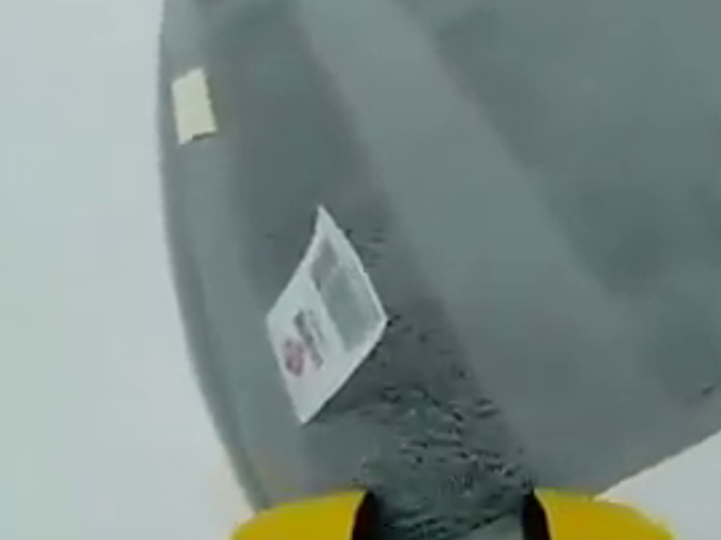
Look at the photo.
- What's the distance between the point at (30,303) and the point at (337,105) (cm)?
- about 13.8cm
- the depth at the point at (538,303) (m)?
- about 0.154m
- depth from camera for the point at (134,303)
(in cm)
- about 17.5cm
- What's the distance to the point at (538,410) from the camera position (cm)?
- about 13.8cm
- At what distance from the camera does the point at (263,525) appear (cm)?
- about 9.6cm
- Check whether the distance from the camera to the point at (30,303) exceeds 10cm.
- yes
